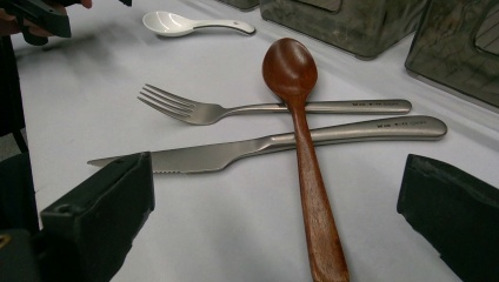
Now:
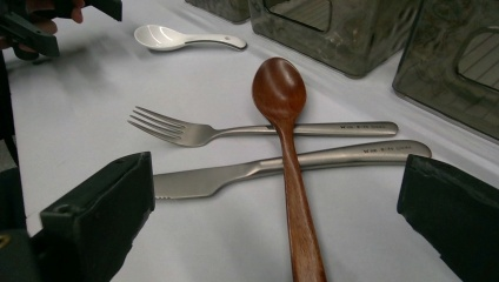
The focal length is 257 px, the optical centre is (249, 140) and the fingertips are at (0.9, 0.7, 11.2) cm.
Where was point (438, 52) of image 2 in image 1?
[454, 28]
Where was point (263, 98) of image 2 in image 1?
[273, 76]
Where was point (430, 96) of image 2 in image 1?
[444, 74]
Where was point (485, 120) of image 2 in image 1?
out of view
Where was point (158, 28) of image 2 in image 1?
[166, 15]
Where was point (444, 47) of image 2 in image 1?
[462, 23]
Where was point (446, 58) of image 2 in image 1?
[464, 33]
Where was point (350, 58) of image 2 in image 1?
[360, 39]
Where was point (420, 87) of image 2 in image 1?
[434, 65]
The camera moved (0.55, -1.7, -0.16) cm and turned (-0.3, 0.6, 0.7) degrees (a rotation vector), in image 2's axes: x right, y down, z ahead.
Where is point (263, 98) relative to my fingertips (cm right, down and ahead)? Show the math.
Match in image 1: (273, 76)
Lens distortion: small
Corrected for the turn = (273, 76) rotated by (0.3, -0.6, -0.7) degrees = (270, 74)
Parallax in y = 74 − 98 = -24 px
Pixels from centre = 74 − 140 = -66 px
Depth = (focal length × move down − pixels from centre × move ahead) / parallax = (257 × (-1.7) − (-66) × (-0.16)) / (-24) = (-436.9 − 10.56) / (-24) = -447.46 / (-24) = 18.6 cm
Right of the camera = (x − centre x) × depth / focal length = (263 − 249) × 18.6 / 257 = 1.0 cm
Down from the camera = (y − centre y) × depth / focal length = (98 − 140) × 18.6 / 257 = -3.0 cm
From the fingertips = (right, down, depth) − fingertips = (1.0, -3.0, 18.6) − (0.9, 0.7, 11.2) = (0.1, -3.7, 7.4) cm
Between the fingers? no
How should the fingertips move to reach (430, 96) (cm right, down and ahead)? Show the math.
Match in image 1: (444, 74)
Lens distortion: small
Corrected for the turn = (444, 74) rotated by (0.3, -0.6, -0.7) degrees = (439, 71)
Parallax in y = 71 − 96 = -25 px
Pixels from centre = 71 − 140 = -69 px
Depth = (focal length × move down − pixels from centre × move ahead) / parallax = (257 × (-1.7) − (-69) × (-0.16)) / (-25) = (-436.9 − 11.04) / (-25) = -447.94 / (-25) = 17.9 cm
Right of the camera ≈ 12.8 cm
Down from the camera ≈ -3.1 cm
From the fingertips = (right, down, depth) − fingertips = (12.8, -3.1, 17.9) − (0.9, 0.7, 11.2) = (11.9, -3.8, 6.7) cm
Between the fingers? no
